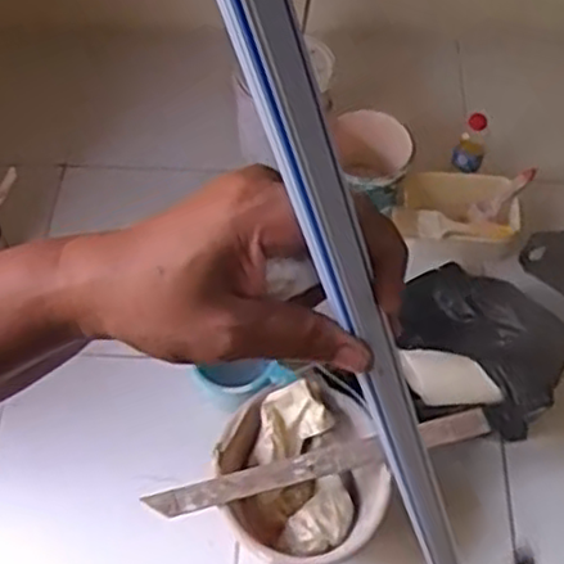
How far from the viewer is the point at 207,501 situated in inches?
43.47

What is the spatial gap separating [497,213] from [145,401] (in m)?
0.659

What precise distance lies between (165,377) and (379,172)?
18.87 inches

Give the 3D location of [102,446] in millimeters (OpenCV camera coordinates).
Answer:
(-268, 242, 1267)

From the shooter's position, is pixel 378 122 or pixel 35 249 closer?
pixel 35 249

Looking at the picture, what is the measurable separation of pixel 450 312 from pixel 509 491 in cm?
27.0

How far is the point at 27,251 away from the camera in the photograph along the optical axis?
1.151ft

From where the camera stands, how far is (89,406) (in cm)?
127.3

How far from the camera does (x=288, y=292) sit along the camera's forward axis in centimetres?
33.2

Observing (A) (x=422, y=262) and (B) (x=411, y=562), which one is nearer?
(B) (x=411, y=562)

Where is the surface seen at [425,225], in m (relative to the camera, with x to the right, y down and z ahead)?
(0.240, -0.096, 1.395)

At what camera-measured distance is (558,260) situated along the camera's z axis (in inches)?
53.68

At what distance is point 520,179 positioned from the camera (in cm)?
142.4

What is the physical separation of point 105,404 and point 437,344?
0.503 metres

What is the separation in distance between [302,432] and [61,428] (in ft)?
1.220

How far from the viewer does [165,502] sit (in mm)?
1105

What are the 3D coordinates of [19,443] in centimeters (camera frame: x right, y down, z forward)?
(-39.1, 23.9, 126.8)

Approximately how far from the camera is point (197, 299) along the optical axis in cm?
31.5

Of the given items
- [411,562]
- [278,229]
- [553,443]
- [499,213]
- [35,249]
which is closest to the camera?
[278,229]

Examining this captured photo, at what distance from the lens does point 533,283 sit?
138.2 centimetres

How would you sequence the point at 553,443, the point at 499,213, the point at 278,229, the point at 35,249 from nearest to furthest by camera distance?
the point at 278,229 → the point at 35,249 → the point at 553,443 → the point at 499,213

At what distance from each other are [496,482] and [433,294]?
292mm

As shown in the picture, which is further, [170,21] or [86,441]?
[170,21]
